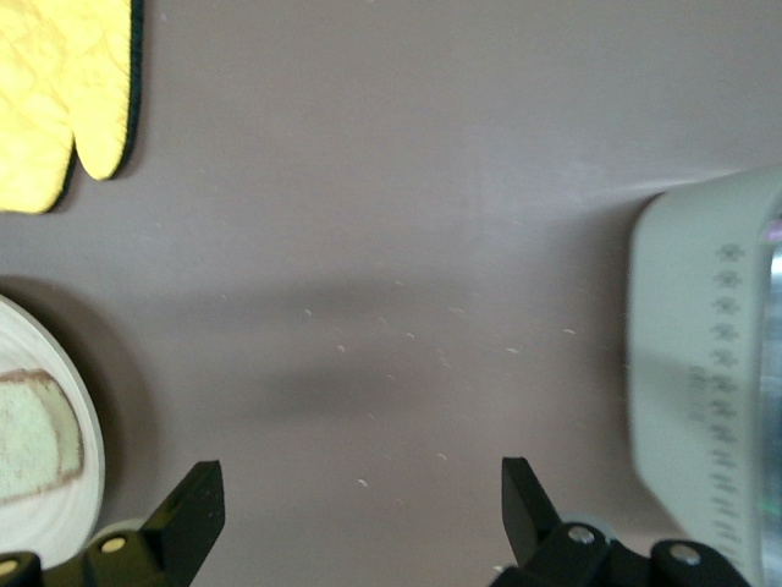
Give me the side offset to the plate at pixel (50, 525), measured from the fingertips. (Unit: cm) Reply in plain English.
Centering the tool tip on the plate calls for a sideways translation of 30 cm to the left.
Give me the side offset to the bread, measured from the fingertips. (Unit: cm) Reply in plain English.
Centering the tool tip on the bread calls for a sideways translation of 28 cm to the left.
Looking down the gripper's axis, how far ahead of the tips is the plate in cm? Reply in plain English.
Along the gripper's pointing direction, the plate lies ahead of the fingertips by 24 cm.
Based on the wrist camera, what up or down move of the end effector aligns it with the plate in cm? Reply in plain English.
Looking through the wrist camera, the vertical separation between the gripper's forward line and the plate is 18 cm down.
